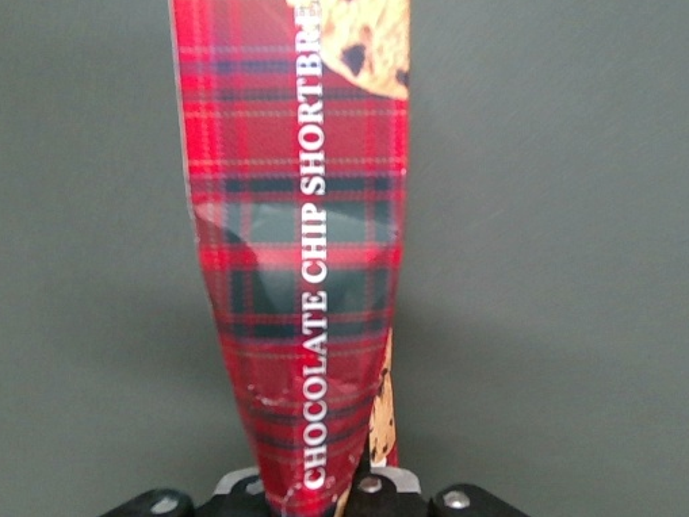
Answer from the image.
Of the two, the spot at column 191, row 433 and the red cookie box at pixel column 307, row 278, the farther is the spot at column 191, row 433.
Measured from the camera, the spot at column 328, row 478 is 8.9 cm away.
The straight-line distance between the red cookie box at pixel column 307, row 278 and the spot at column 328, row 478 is 3.6 cm.
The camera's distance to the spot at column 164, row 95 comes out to 14.9 cm.
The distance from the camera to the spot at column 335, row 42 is 7.3 cm.
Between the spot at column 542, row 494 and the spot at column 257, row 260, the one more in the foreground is the spot at column 257, row 260.
